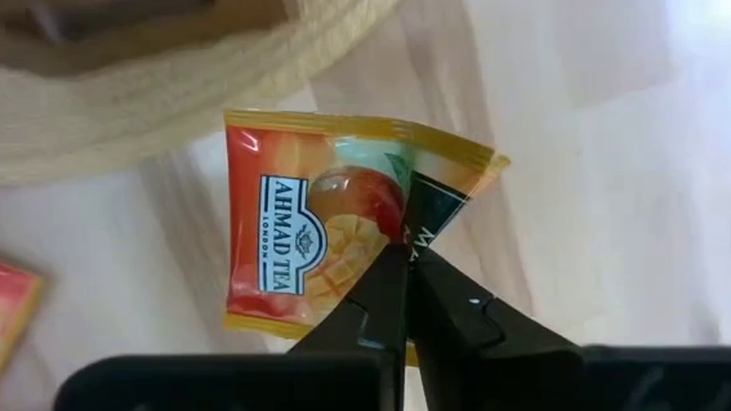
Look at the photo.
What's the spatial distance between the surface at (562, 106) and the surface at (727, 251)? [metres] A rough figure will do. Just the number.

0.10

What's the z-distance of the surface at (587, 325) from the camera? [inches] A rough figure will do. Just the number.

7

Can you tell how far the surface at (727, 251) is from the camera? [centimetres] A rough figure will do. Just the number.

17

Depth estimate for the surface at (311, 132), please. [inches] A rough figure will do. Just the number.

4

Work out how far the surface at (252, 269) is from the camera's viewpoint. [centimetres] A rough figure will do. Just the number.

10

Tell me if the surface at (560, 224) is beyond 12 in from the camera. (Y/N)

N

